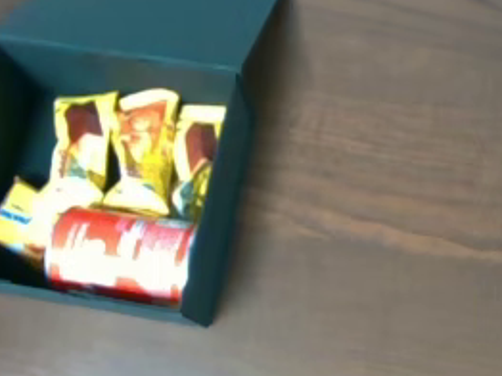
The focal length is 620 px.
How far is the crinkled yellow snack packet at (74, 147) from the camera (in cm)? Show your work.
Real span ≈ 4.0 cm
Endpoints: (57, 145), (106, 152)
Span in pixels = √((106 - 57)² + (152 - 145)²) = 49 px
Depth = focal length × real span / span in pixels = 620 × 4.0 / 49 = 50.6 cm
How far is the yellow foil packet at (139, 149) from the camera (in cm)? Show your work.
Real span ≈ 4.4 cm
Endpoints: (113, 148), (171, 152)
Span in pixels = √((171 - 113)² + (152 - 148)²) = 58 px
Depth = focal length × real span / span in pixels = 620 × 4.4 / 58 = 47.0 cm
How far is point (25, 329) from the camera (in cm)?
48.0
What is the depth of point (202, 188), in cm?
48.7
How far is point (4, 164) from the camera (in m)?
0.505
